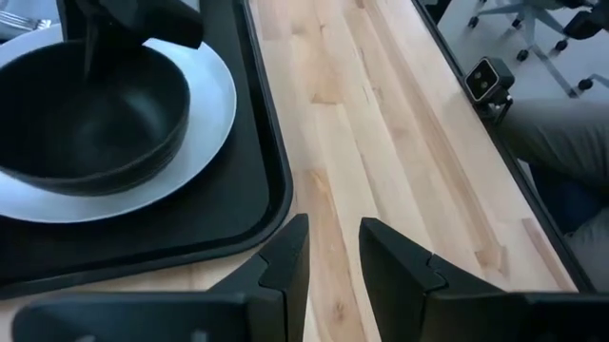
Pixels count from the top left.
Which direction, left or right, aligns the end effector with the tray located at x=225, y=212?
left
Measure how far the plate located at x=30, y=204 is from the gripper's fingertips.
28.3 centimetres
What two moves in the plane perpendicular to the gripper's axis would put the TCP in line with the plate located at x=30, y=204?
left 24.3 centimetres; down 5.7 centimetres
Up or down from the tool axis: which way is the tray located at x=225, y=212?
down
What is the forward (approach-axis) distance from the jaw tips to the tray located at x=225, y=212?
16.5 centimetres
